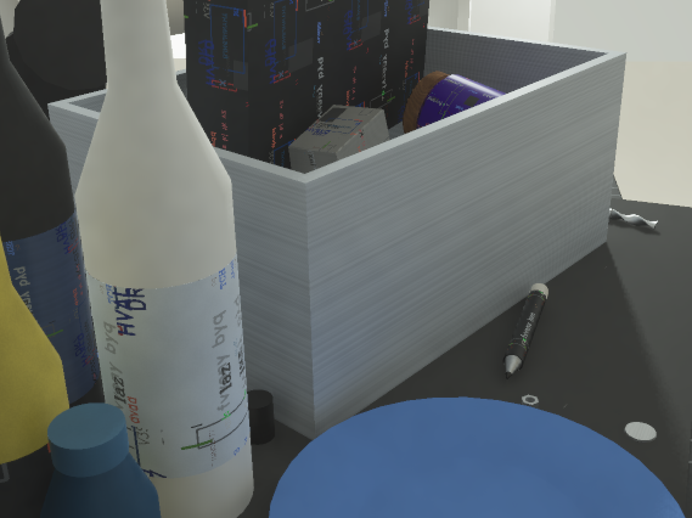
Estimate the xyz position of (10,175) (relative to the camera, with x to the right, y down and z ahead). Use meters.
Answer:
(-0.173, -0.043, 0.449)

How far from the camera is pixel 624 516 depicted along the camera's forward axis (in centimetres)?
47.6

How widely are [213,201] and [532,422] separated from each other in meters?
0.25

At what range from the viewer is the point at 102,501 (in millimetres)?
342

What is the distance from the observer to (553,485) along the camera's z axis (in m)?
0.51

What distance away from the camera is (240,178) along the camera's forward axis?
1.679 feet

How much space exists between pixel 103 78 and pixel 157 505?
0.54m

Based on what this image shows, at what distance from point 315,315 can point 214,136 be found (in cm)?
17.5

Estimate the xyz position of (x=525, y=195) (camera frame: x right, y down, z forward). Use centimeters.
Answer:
(13.4, -4.8, 66.7)

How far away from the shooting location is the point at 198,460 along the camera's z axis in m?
0.46

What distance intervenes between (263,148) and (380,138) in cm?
10.0

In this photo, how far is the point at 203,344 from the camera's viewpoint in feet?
1.42

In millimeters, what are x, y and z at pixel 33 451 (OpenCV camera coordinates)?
(-127, 78, 360)

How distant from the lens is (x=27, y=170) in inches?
17.89

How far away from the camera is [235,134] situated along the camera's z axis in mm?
609

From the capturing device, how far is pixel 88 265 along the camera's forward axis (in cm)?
42.4

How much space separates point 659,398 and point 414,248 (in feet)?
0.61
